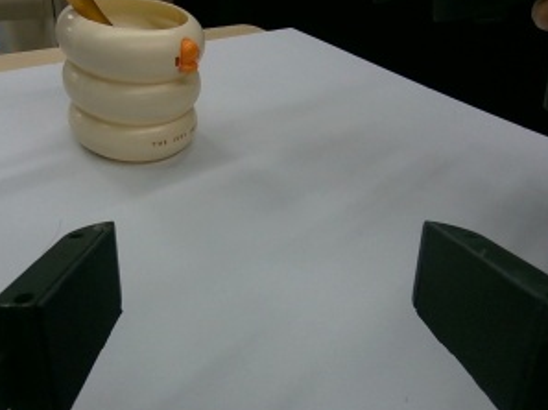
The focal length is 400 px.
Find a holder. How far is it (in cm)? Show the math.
Pixel: (131, 74)
Edges: (63, 76), (200, 81)
Apparent size = √((200 - 63)² + (81 - 76)²) = 137 px
Actual size ≈ 9.7 cm
Distance = focal length × actual size / apparent size = 400 × 9.7 / 137 = 28.3 cm
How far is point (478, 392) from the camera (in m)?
0.208
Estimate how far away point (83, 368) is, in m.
0.080
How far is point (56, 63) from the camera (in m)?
0.435
